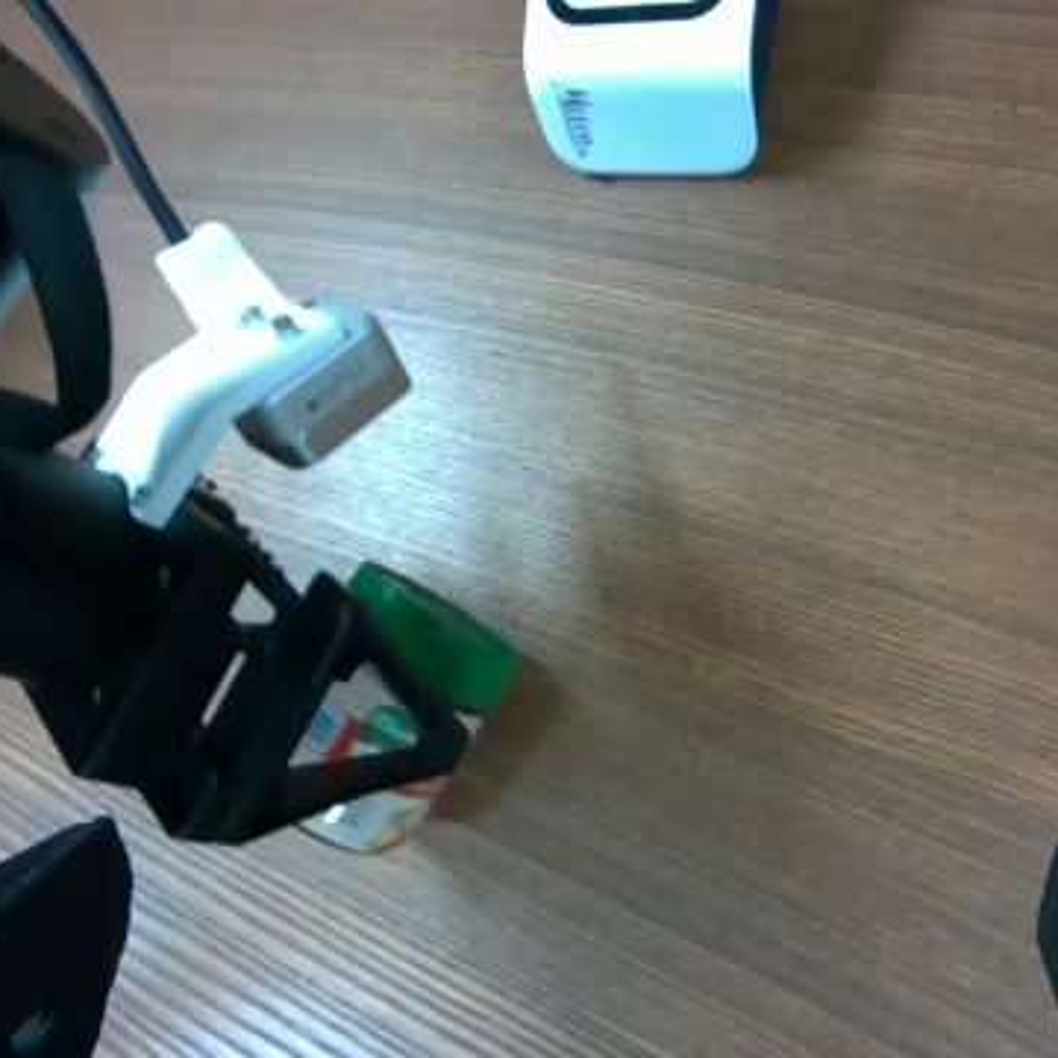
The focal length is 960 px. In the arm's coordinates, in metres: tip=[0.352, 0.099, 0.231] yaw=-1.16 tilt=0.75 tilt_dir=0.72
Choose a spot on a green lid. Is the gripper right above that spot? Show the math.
Green lid: pixel (459, 656)
Going straight down, the gripper lands at: (790, 822)
Error right in the image ≈ -0.100 m
Error up in the image ≈ 0.053 m
Image right, in the arm's axes = (cos(yaw), sin(yaw)) = (cos(-1.16), sin(-1.16)) = (0.399, -0.917)
Image up, in the arm's axes = (-sin(yaw), cos(yaw)) = (0.917, 0.399)
Move = error right * image right + error up * image up = -0.100 * (0.399, -0.917) + 0.053 * (0.917, 0.399) = (0.009, 0.113) m
New position = tip + move = (0.352, 0.099) + (0.009, 0.113) = (0.361, 0.212) m
Distance to move = sqrt(0.009^2 + 0.113^2) = 0.113 m
Lined up (within 0.02 m)? 0.113 >= 0.02, so no
